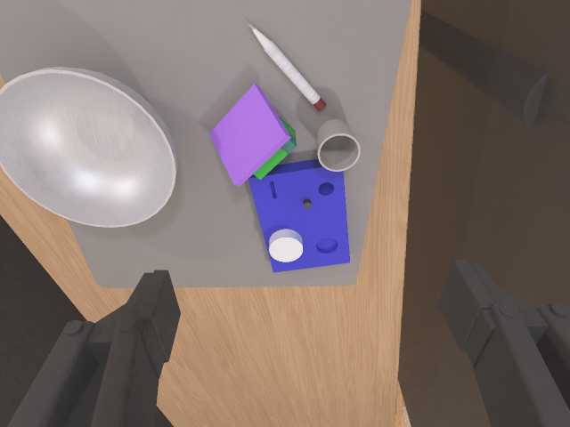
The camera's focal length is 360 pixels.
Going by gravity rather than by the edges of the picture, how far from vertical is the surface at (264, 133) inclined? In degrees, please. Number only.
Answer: 37
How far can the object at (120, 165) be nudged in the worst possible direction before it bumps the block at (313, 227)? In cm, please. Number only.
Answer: 9.1
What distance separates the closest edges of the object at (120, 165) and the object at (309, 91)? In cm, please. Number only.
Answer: 13.2
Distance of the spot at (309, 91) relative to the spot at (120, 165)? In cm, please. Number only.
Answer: 26.1
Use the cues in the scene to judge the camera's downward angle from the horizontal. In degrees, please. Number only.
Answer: 52
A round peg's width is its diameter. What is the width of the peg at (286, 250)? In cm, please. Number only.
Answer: 4.9
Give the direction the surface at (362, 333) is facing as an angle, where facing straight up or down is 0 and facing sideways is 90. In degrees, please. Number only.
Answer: 0
